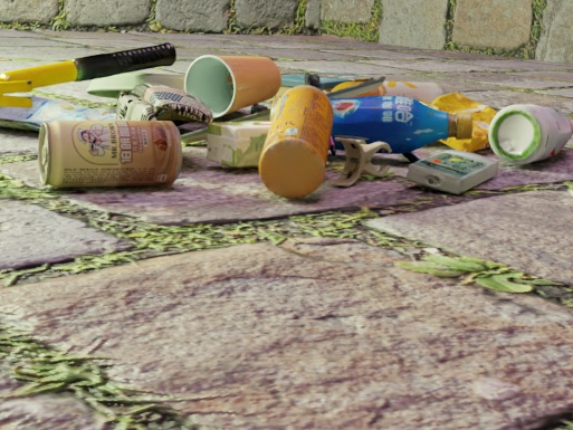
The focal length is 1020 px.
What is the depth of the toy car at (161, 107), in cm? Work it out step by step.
Edges: (118, 101), (206, 108)
Actual size across the line of sight: about 10.9 cm
Apparent size = sqrt((206 - 118)^2 + (108 - 101)^2) = 88 px
Distance from the camera = focal length * actual size / apparent size = 1020 * 10.9 / 88 = 126.3 cm
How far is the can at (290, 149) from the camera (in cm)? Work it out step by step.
Edges: (307, 85), (286, 198)
Actual size across the line of sight: about 10.6 cm
Apparent size = sqrt((307 - 286)^2 + (198 - 85)^2) = 115 px
Distance from the camera = focal length * actual size / apparent size = 1020 * 10.6 / 115 = 94.0 cm
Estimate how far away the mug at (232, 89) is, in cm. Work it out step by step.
Edges: (184, 84), (281, 84)
Actual size across the line of sight: about 12.4 cm
Apparent size = 281 - 184 = 97 px
Distance from the camera = focal length * actual size / apparent size = 1020 * 12.4 / 97 = 130.4 cm
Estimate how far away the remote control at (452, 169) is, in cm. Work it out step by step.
Edges: (412, 163), (489, 179)
Actual size across the line of sight: about 7.9 cm
Apparent size = sqrt((489 - 412)^2 + (179 - 163)^2) = 79 px
Distance from the camera = focal length * actual size / apparent size = 1020 * 7.9 / 79 = 102.0 cm
